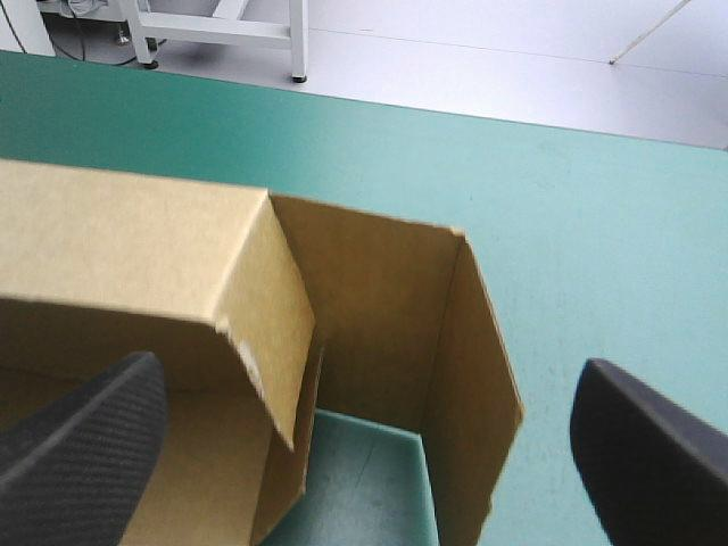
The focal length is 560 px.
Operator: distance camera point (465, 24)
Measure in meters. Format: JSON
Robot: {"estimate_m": 2.132}
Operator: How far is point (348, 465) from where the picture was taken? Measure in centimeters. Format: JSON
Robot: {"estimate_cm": 38.3}
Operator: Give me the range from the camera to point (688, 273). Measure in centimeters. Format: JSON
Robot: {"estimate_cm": 52.3}
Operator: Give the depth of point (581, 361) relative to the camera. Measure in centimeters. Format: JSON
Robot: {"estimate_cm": 45.0}
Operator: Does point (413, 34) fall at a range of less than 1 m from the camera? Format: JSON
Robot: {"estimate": false}
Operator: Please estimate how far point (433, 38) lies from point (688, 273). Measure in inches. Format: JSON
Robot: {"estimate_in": 67.2}
